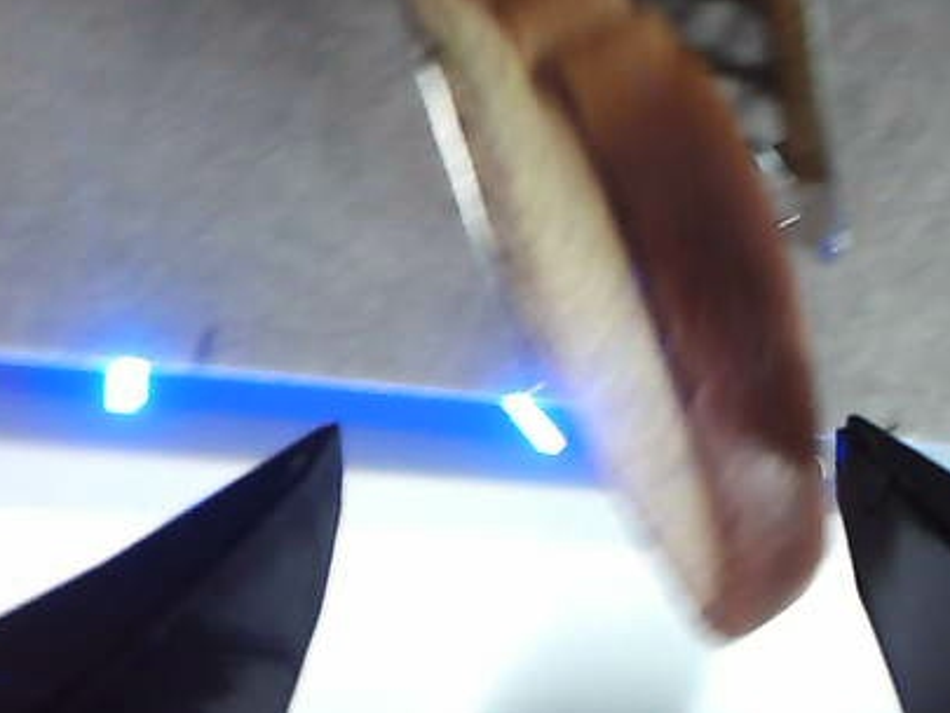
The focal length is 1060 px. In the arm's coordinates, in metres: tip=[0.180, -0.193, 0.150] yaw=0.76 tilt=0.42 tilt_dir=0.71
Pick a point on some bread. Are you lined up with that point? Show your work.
Bread: pixel (620, 240)
Going straight down, the gripper lands at: (341, 162)
Error right in the picture ≈ 0.014 m
Error up in the picture ≈ 0.020 m, ignoring height (the point only appears below the landing spot because of the viewpoint)
Picture right, in the arm's axes = (cos(yaw), sin(yaw)) = (cos(0.76), sin(0.76)) = (0.725, 0.689)
Picture up, in the arm's axes = (-sin(yaw), cos(yaw)) = (-0.689, 0.725)
Move = error right * picture right + error up * picture up = 0.014 * (0.725, 0.689) + 0.020 * (-0.689, 0.725) = (-0.004, 0.024) m
Goal = tip + move = (0.180, -0.193) + (-0.004, 0.024) = (0.176, -0.169) m
Length of the move = sqrt((-0.004)^2 + 0.024^2) = 0.024 m
Lined up (within 0.02 m)? 0.024 >= 0.02, so no
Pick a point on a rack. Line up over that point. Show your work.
Rack: pixel (777, 29)
Going straight down, the gripper lands at: (341, 162)
Error right in the picture ≈ 0.113 m
Error up in the picture ≈ 0.021 m
Picture right, in the arm's axes = (cos(yaw), sin(yaw)) = (cos(0.76), sin(0.76)) = (0.725, 0.689)
Picture up, in the arm's axes = (-sin(yaw), cos(yaw)) = (-0.689, 0.725)
Move = error right * picture right + error up * picture up = 0.113 * (0.725, 0.689) + 0.021 * (-0.689, 0.725) = (0.067, 0.093) m
Goal = tip + move = (0.180, -0.193) + (0.067, 0.093) = (0.247, -0.100) m
Length of the move = sqrt(0.067^2 + 0.093^2) = 0.115 m
Already lined up (within 0.02 m)? 0.115 >= 0.02, so no
